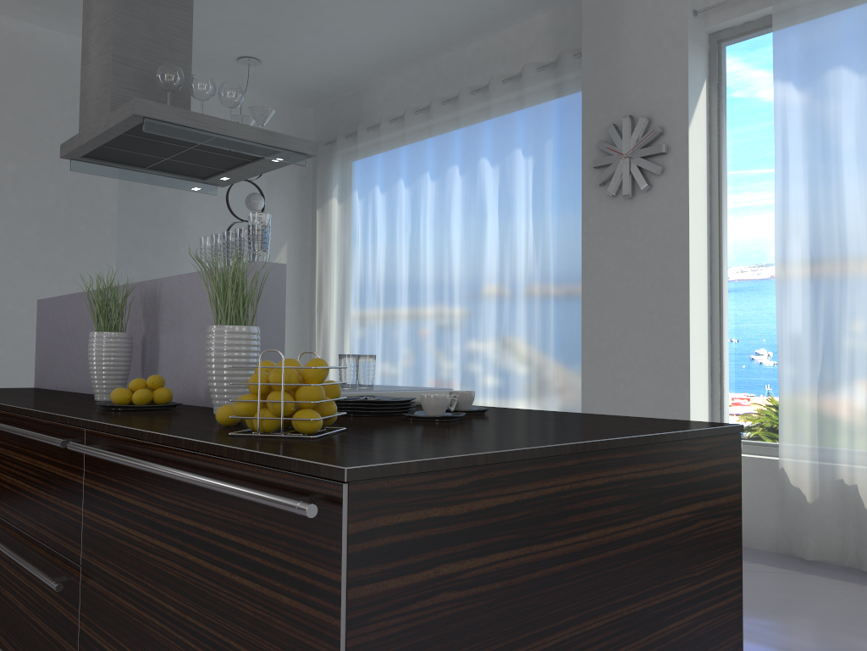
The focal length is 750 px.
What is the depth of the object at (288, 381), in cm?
153.7
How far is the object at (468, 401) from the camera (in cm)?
225.5
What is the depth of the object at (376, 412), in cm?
218.1
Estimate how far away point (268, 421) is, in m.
1.512
